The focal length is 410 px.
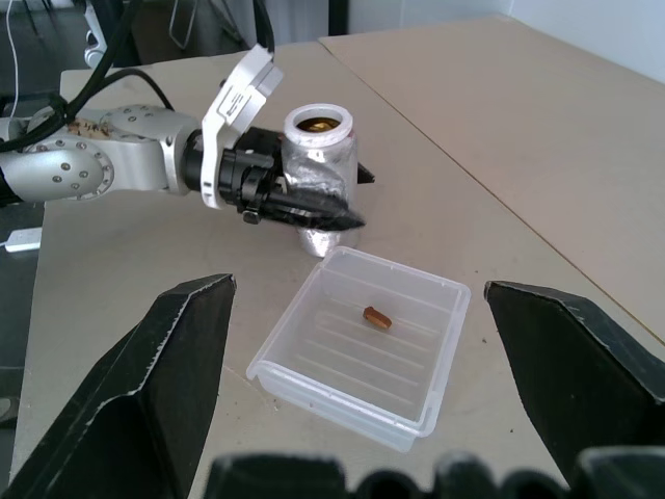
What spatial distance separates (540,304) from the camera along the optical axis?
0.264ft

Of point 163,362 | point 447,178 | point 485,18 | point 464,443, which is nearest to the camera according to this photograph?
point 163,362

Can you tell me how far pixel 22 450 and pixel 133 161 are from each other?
188mm

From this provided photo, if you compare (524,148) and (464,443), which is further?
(524,148)

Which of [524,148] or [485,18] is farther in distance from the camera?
[485,18]

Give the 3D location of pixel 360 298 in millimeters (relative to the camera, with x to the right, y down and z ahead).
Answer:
(23, 35, 303)

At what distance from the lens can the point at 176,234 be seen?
0.351 metres

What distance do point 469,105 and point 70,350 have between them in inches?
20.14

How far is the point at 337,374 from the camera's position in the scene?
264 millimetres

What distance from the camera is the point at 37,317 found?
11.38 inches

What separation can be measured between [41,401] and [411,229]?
0.975 feet

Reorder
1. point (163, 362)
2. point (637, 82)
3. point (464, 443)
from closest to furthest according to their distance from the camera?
point (163, 362)
point (464, 443)
point (637, 82)

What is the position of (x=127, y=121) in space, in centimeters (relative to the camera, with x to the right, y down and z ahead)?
(-14.4, -9.3, 29.1)

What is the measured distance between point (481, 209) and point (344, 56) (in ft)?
1.305

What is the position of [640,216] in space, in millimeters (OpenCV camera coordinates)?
(292, -32, 379)

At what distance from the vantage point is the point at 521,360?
8.7 centimetres

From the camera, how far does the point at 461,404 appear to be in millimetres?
252

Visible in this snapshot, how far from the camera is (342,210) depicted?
29.4cm

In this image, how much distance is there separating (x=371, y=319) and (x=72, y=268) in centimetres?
23.9

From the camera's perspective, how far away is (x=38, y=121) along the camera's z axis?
11.15 inches

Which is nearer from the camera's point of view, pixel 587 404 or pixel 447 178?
pixel 587 404

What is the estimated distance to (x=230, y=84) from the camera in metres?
0.256

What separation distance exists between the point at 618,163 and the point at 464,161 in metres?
0.170
